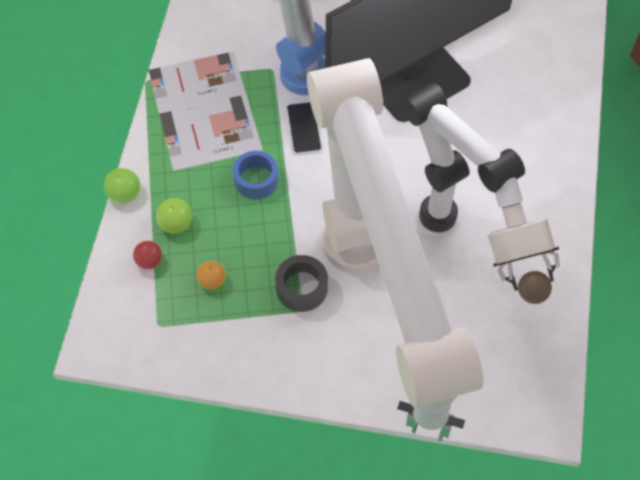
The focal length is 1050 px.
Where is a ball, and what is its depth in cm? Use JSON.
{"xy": [534, 287], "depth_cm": 204.1}
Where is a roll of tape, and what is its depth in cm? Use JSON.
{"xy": [255, 161], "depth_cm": 236.9}
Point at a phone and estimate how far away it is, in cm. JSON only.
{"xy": [303, 129], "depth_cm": 242.8}
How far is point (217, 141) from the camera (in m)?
2.420
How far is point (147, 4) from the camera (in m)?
3.823
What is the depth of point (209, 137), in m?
2.425
